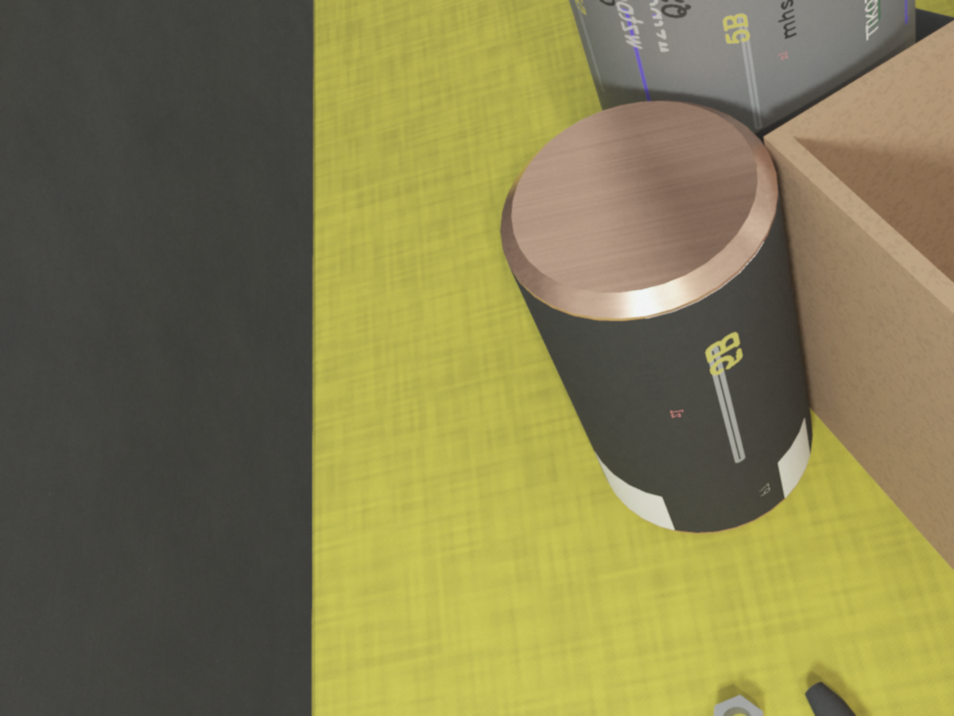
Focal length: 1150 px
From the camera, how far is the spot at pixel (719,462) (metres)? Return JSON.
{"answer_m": 0.31}
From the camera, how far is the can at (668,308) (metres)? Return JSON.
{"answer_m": 0.25}
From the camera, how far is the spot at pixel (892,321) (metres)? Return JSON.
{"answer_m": 0.26}
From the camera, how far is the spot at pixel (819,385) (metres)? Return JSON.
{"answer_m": 0.34}
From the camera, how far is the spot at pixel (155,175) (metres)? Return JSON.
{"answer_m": 0.72}
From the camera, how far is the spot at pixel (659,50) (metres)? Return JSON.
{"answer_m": 0.28}
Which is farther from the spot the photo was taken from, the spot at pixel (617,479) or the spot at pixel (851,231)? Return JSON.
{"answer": "spot at pixel (617,479)"}
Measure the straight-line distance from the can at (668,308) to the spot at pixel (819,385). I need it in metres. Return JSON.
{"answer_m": 0.11}
